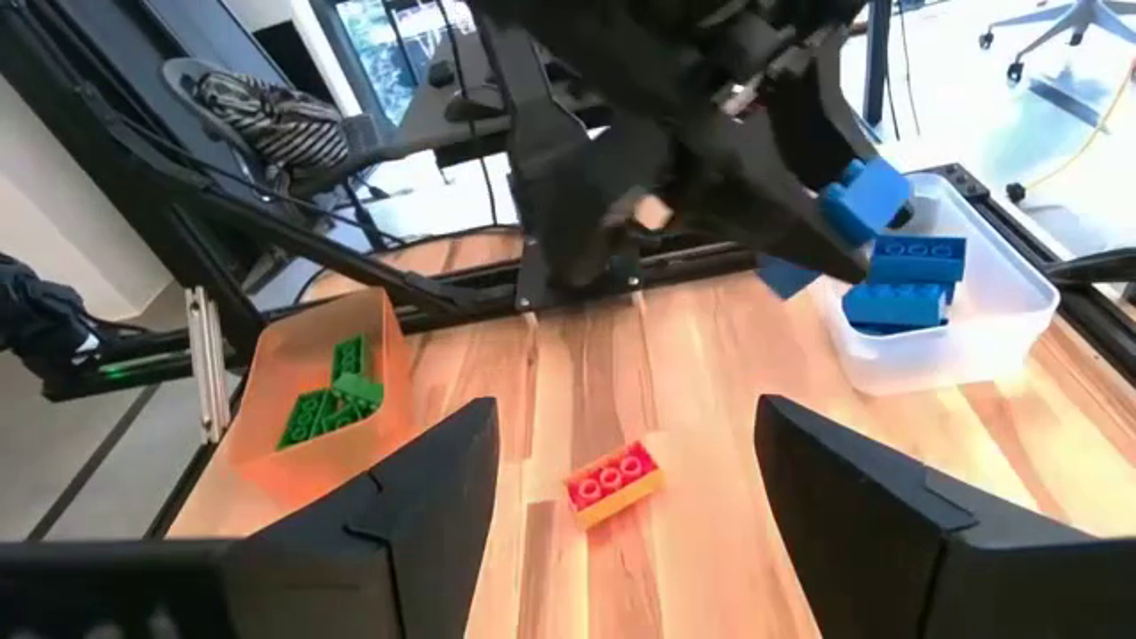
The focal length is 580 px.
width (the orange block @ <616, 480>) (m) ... 0.04
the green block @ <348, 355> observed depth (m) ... 0.56
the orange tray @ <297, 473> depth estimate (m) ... 0.44
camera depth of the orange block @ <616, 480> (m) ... 0.39
